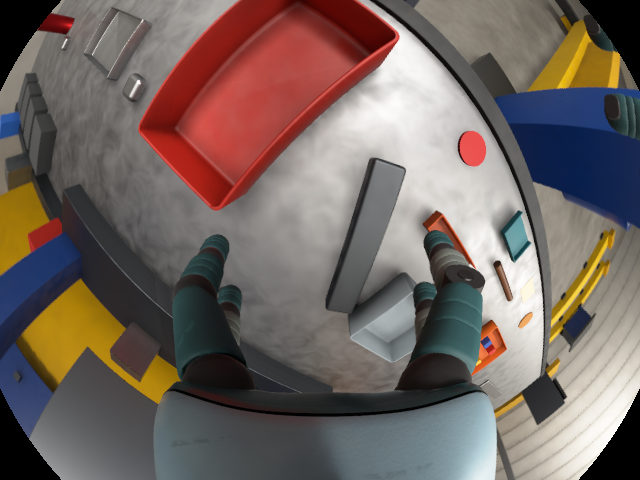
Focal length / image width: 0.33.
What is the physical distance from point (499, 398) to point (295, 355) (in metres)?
1.570

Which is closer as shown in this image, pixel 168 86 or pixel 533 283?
pixel 168 86

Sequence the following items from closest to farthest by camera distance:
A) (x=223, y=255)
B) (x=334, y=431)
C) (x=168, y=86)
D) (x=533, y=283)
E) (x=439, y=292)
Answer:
1. (x=334, y=431)
2. (x=439, y=292)
3. (x=223, y=255)
4. (x=168, y=86)
5. (x=533, y=283)

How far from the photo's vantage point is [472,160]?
0.268m

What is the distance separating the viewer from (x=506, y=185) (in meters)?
0.285

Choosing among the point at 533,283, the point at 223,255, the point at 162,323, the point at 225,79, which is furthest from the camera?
the point at 533,283

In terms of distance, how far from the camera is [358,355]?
45.9 cm

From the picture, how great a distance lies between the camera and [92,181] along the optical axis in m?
0.289

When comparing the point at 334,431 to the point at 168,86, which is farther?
the point at 168,86

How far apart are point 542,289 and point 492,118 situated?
55.6cm

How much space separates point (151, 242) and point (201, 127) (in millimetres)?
263

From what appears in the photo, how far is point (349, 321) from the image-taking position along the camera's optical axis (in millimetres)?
364

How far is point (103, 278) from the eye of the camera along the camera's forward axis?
31.5cm

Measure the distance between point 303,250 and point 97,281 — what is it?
55.2 cm

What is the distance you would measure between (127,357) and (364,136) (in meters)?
0.656

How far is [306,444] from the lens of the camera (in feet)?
0.067

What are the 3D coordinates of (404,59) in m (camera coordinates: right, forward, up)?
(0.126, 0.218, 0.269)

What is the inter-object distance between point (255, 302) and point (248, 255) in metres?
0.106

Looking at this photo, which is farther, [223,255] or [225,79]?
[225,79]

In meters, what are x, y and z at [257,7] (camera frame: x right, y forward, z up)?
(-0.082, 0.147, 0.304)

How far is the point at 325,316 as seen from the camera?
40.5 cm

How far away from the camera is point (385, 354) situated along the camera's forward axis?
0.373 meters

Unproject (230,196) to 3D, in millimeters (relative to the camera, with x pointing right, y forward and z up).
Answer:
(-101, 222, 49)
